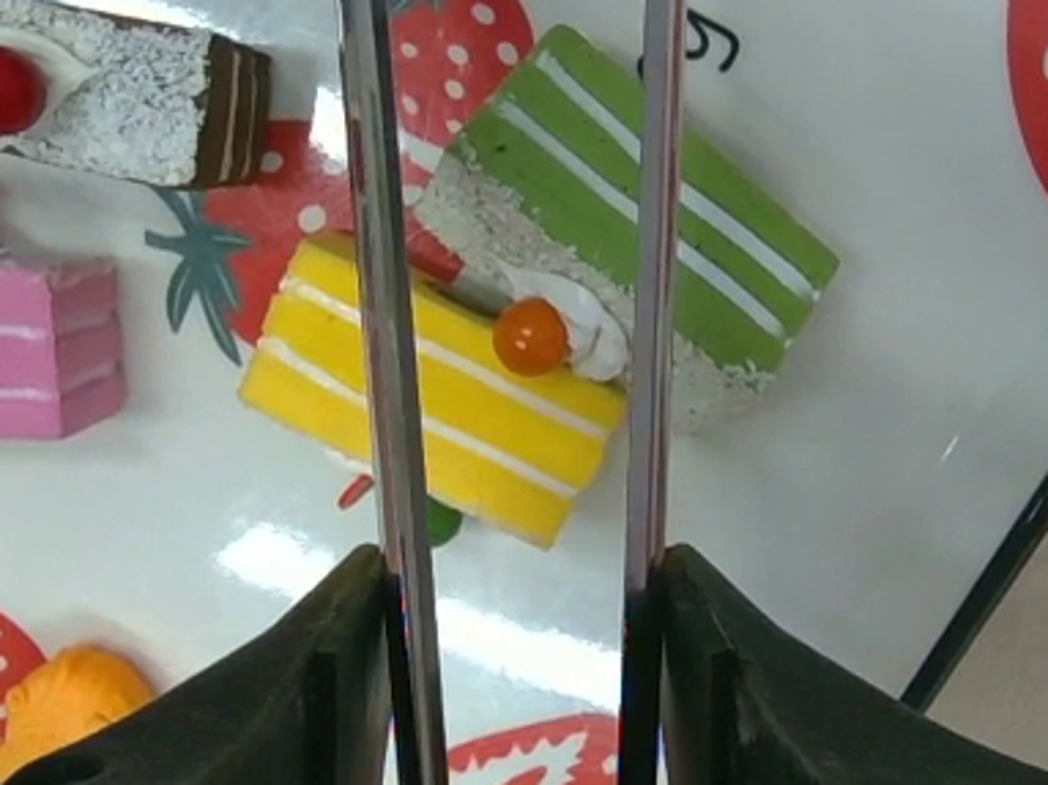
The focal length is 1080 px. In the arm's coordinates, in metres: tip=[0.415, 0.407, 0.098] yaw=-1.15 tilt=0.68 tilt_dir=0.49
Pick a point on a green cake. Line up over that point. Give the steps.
Green cake: at (534, 184)
Going straight down, the gripper lands at: (542, 484)
Offset right in the image ≈ 0.000 m
Offset up in the image ≈ 0.052 m
Image right, in the arm's axes = (cos(yaw), sin(yaw)) = (cos(-1.15), sin(-1.15)) = (0.408, -0.913)
Image up, in the arm's axes = (-sin(yaw), cos(yaw)) = (0.913, 0.408)
Move = offset right × image right + offset up × image up = 0.000 × (0.408, -0.913) + 0.052 × (0.913, 0.408) = (0.047, 0.021) m
Goal = tip + move = (0.415, 0.407) + (0.047, 0.021) = (0.462, 0.428) m
Distance to move = √(0.047² + 0.021²) = 0.051 m
Lined up to begin with (within 0.02 m)? 0.051 ≥ 0.02, so no
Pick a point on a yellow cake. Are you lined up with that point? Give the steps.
Yellow cake: at (510, 444)
Going straight down, the gripper lands at: (542, 484)
Offset right in the image ≈ -0.005 m
Offset up in the image ≈ 0.008 m
Image right, in the arm's axes = (cos(yaw), sin(yaw)) = (cos(-1.15), sin(-1.15)) = (0.408, -0.913)
Image up, in the arm's axes = (-sin(yaw), cos(yaw)) = (0.913, 0.408)
Move = offset right × image right + offset up × image up = -0.005 × (0.408, -0.913) + 0.008 × (0.913, 0.408) = (0.005, 0.008) m
Goal = tip + move = (0.415, 0.407) + (0.005, 0.008) = (0.420, 0.415) m
Distance to move = √(0.005² + 0.008²) = 0.009 m
Lined up (within 0.02 m)? 0.009 < 0.02, so yes
